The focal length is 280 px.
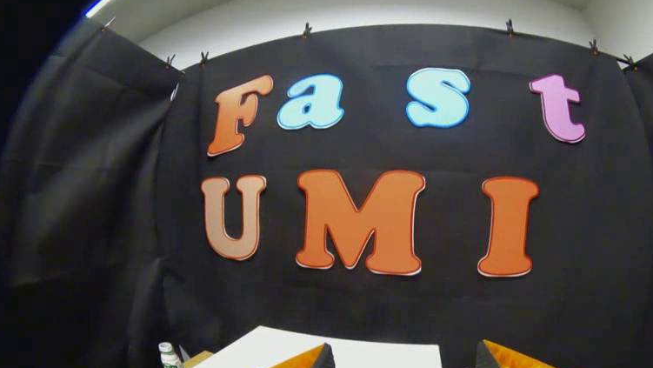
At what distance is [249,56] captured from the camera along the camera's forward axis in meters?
1.051

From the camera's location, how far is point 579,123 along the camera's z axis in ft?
1.978

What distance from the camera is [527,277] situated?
0.555m

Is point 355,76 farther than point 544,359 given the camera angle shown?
Yes

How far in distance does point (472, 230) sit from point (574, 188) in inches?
13.40

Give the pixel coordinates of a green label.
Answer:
(171, 366)

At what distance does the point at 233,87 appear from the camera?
40.34 inches

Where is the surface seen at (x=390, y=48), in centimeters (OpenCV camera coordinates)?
(17.6, -53.4, 84.8)

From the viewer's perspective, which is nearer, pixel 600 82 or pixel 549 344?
pixel 549 344

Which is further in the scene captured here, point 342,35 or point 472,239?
point 342,35

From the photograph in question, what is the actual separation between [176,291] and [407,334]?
0.901 metres

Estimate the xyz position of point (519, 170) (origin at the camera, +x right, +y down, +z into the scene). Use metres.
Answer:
(0.498, -0.062, 0.628)

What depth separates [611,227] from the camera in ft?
1.607

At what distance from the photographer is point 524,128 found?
651mm

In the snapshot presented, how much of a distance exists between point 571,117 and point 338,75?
0.752 meters

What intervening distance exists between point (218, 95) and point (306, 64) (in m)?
0.376

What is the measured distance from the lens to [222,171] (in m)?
0.947

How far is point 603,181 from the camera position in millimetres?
533
